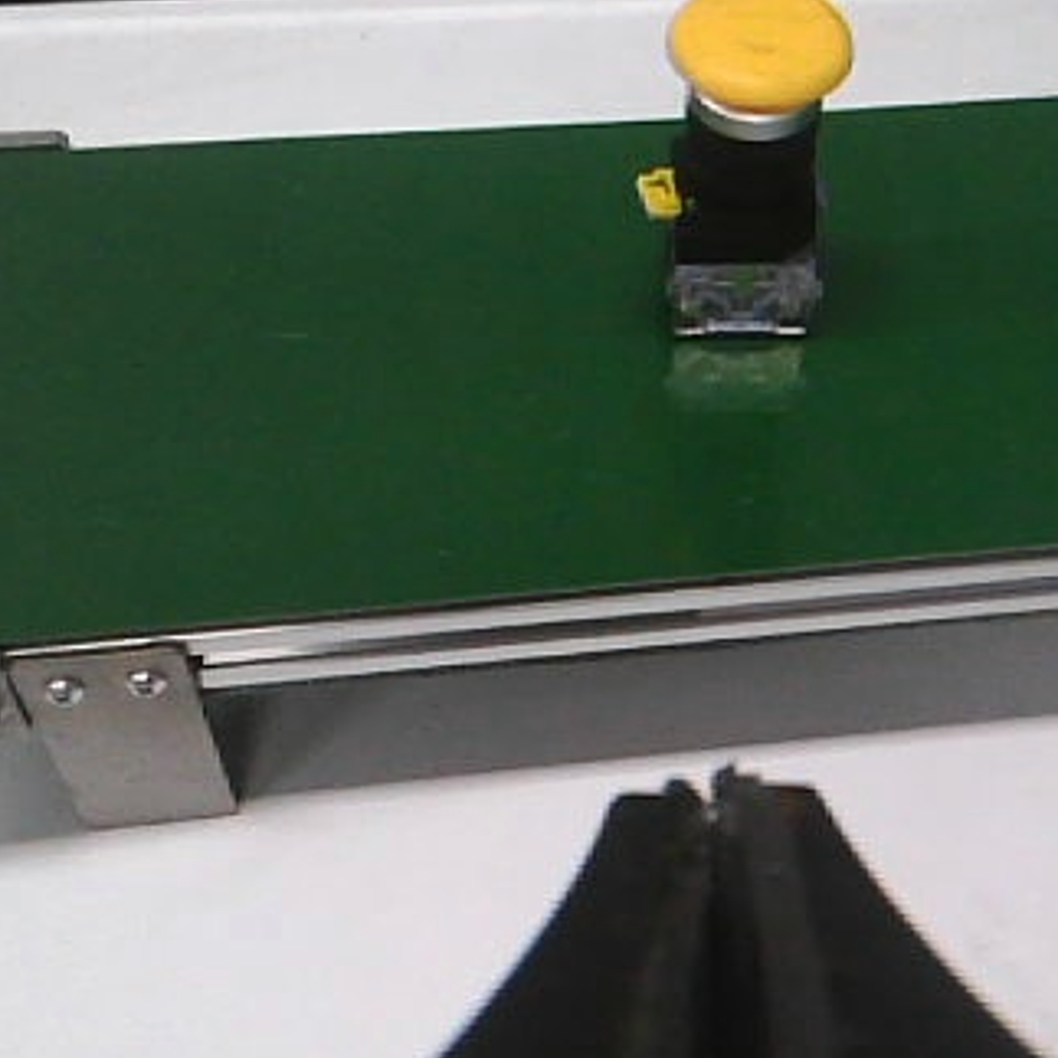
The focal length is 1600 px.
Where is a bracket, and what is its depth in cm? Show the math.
Location: (129, 728)
Endpoints: (51, 756), (204, 708)
Apparent span = √((204 − 51)² + (756 − 708)²) = 160 px
True span ≈ 3.5 cm
Depth = focal length × true span / apparent span = 1600 × 3.5 / 160 = 35.0 cm
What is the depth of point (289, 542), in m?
0.334
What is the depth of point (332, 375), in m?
0.364
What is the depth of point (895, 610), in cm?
35.0
